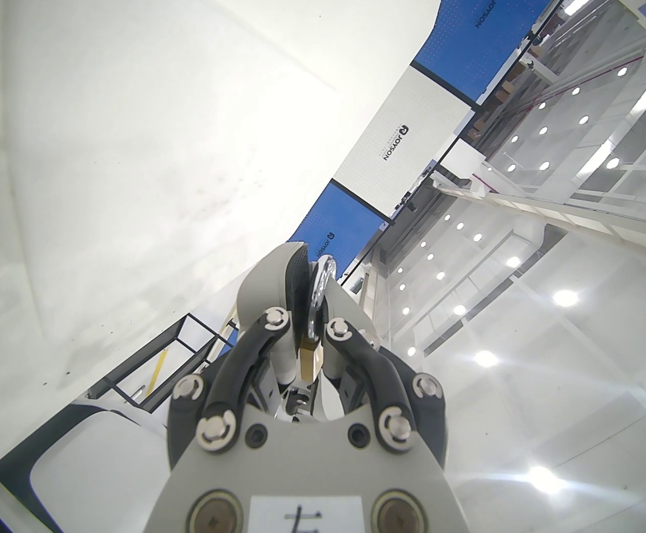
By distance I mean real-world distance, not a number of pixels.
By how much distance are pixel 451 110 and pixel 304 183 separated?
2861 mm

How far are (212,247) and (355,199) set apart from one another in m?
3.019

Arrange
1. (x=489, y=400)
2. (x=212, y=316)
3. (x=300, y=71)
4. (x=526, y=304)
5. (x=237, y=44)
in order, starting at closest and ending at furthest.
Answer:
(x=237, y=44)
(x=300, y=71)
(x=212, y=316)
(x=489, y=400)
(x=526, y=304)

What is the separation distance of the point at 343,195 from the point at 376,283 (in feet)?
29.436

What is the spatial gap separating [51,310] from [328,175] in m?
0.535

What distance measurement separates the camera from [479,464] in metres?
5.983

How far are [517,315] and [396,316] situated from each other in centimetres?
438.4

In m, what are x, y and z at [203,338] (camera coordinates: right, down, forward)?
(-1.628, 0.977, 3.214)

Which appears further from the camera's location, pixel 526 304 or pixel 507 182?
pixel 507 182

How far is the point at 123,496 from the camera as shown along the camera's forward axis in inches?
11.73

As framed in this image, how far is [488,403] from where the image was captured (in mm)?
6684

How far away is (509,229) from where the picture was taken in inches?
363.42

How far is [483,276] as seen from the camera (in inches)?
356.54

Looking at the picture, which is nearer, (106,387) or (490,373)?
(106,387)

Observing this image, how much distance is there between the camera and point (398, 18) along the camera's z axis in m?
0.280

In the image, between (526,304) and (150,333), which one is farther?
(526,304)

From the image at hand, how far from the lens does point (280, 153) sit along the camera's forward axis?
259mm

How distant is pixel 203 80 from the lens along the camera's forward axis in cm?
11.9

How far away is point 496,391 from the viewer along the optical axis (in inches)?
263.49

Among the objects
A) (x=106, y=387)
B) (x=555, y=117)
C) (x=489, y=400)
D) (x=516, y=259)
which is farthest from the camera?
(x=555, y=117)

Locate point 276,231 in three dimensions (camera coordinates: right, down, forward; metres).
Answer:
(-0.098, -0.073, 0.507)

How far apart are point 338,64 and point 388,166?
9.514ft

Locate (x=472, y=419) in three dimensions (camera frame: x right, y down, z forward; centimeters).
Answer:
(425.0, 433.1, 676.2)
